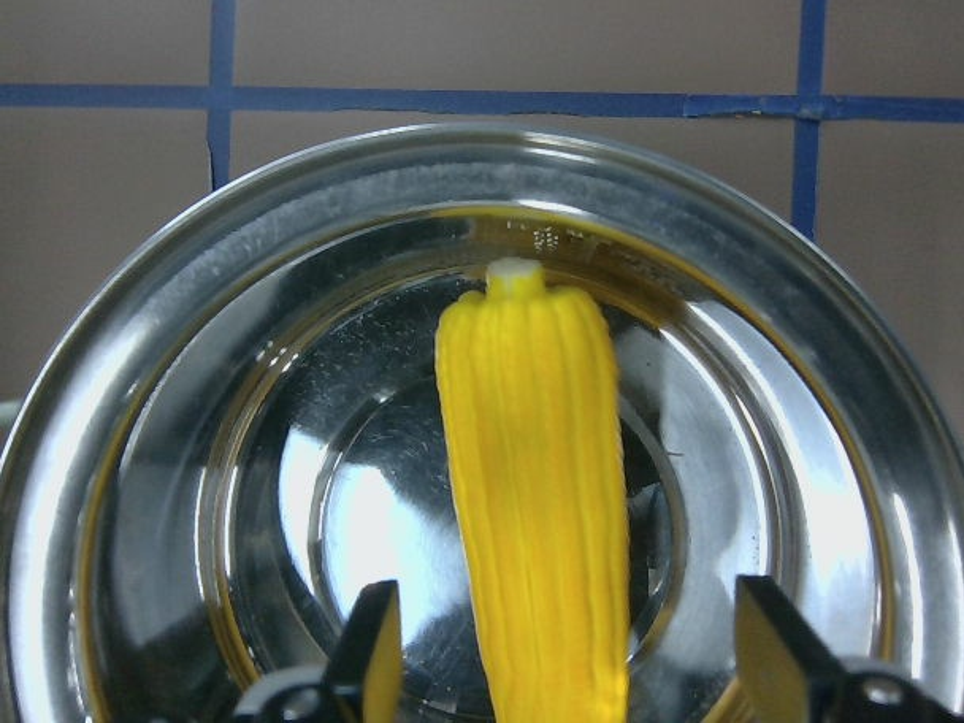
the corn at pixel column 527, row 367 ahead of fingertips along the gripper's pointing direction: 5 cm
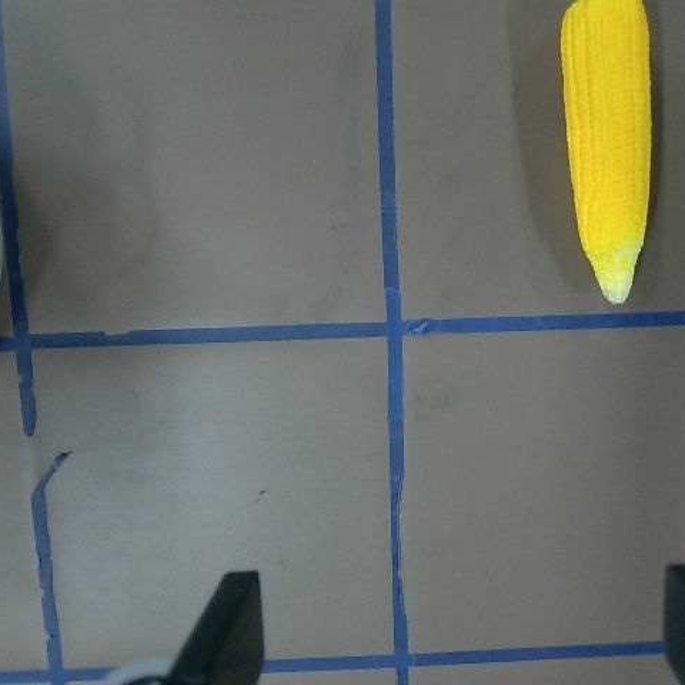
the corn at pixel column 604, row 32 ahead of fingertips along the gripper's pointing direction: 24 cm
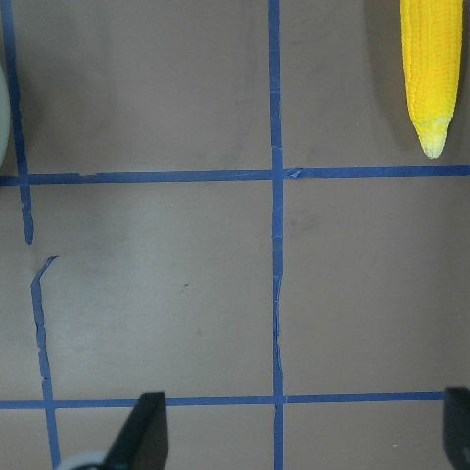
the corn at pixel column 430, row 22 ahead of fingertips along the gripper's pointing direction: 24 cm
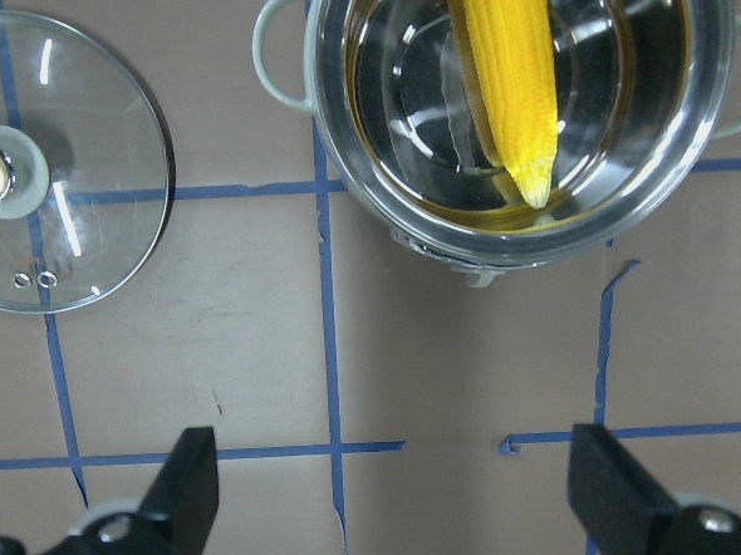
the corn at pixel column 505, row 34 ahead of fingertips along the gripper's pointing direction: 25 cm
